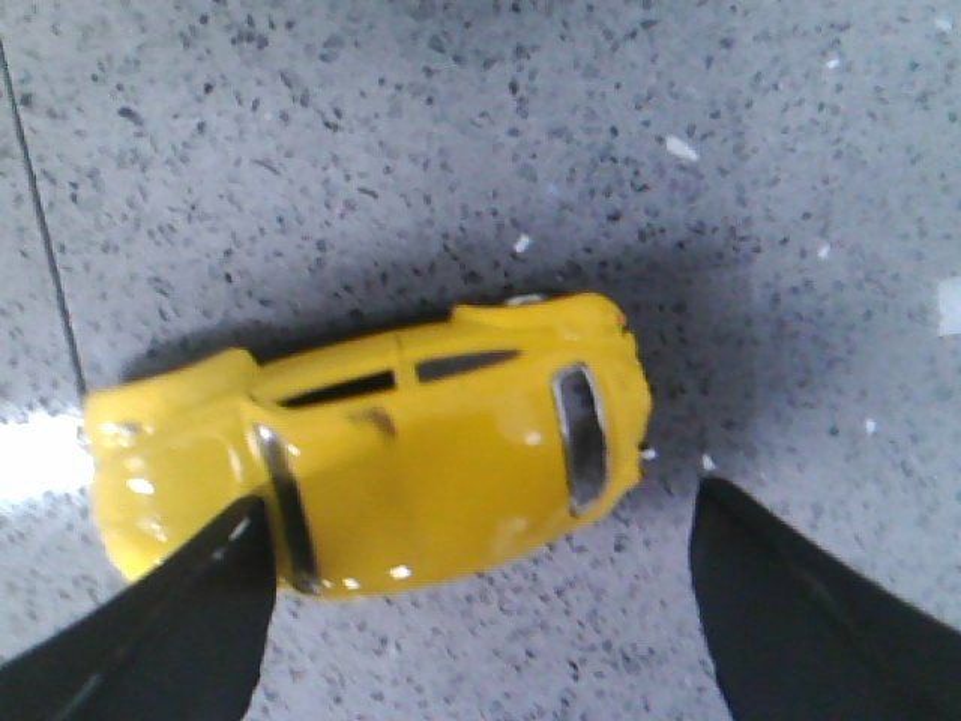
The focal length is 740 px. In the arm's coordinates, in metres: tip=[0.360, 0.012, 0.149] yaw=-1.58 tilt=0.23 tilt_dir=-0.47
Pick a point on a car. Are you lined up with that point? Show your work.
Car: at (415, 457)
Going straight down, the gripper lands at: (491, 533)
Gap right in the picture ≈ -0.012 m
Gap up in the picture ≈ 0.014 m
Picture right, in the arm's axes = (cos(yaw), sin(yaw)) = (cos(-1.58), sin(-1.58)) = (-0.009, -1.000)
Picture up, in the arm's axes = (-sin(yaw), cos(yaw)) = (1.000, -0.009)
Move = gap right × picture right + gap up × picture up = -0.012 × (-0.009, -1.000) + 0.014 × (1.000, -0.009) = (0.014, 0.012) m
Target = tip + move = (0.360, 0.012) + (0.014, 0.012) = (0.374, 0.024) m
Distance to move = √(0.014² + 0.012²) = 0.018 m
Lined up (within 0.02 m)? 0.018 < 0.02, so yes
